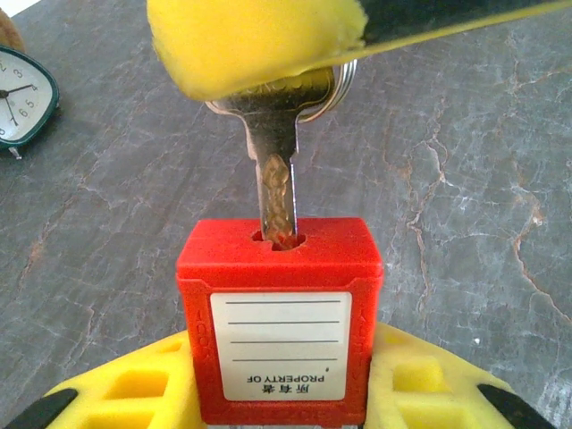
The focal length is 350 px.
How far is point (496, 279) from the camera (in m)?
0.218
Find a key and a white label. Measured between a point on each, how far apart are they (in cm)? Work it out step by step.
Key: pixel (269, 107), depth ≈ 6.3 cm
White label: pixel (282, 343), depth ≈ 6.9 cm
Offset in the image plane ≈ 4.5 cm
Depth offset = 6.9 - 6.3 = 0.6 cm
Distance = √(offset in the image plane² + depth offset²) = √(4.5² + 0.6²) = 4.5 cm
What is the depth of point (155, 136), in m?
0.314
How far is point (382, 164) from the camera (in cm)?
27.2
